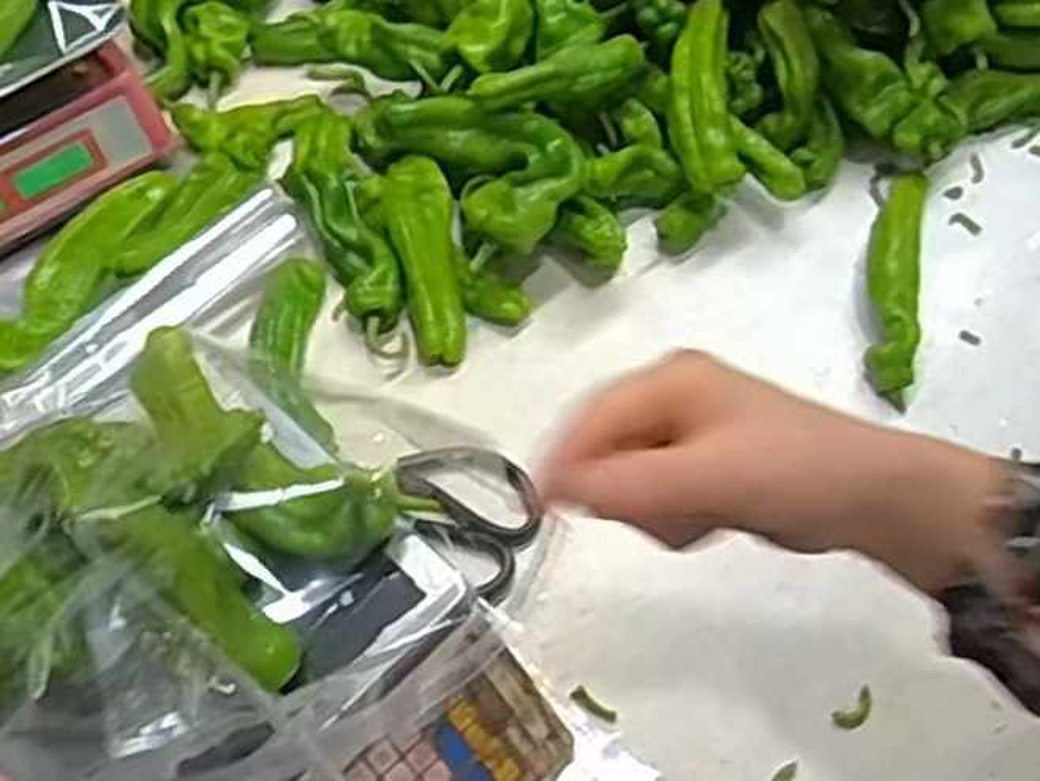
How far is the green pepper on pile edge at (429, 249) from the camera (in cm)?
74.3
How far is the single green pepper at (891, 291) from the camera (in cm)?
73.7
